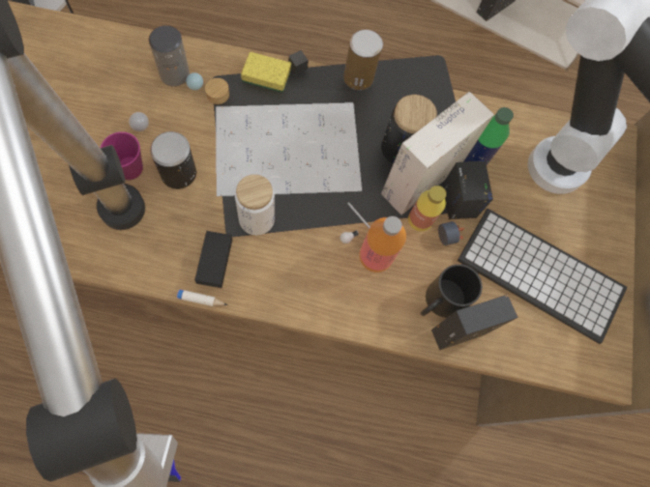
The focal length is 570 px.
Question: Looking at this photo, what's the depth of the marker at (199, 298) in centimeters?
Answer: Its depth is about 105.4 centimeters.

Question: Looking at this photo, what's the depth of the can at (169, 55) in centimeters?
Answer: Its depth is about 112.2 centimeters.

Question: Looking at this photo, what's the depth of the ball at (138, 122) in centimeters?
Answer: Its depth is about 114.6 centimeters.

Question: Looking at this photo, what's the depth of the spot at (259, 206) in centimeters?
Answer: Its depth is about 99.4 centimeters.

Question: Looking at this photo, what's the depth of the spot at (262, 179) in centimeters?
Answer: Its depth is about 101.1 centimeters.

Question: Looking at this photo, what's the depth of the bottle at (428, 209) in centimeters?
Answer: Its depth is about 106.3 centimeters.

Question: From where this photo was taken, how far away is the spot at (531, 179) in centimeters?
Answer: 121.4 centimeters or so.

Question: Need depth of the spot at (352, 179) from the camera. [centimeters]
Answer: The camera is 118.1 centimeters from the spot at (352, 179).

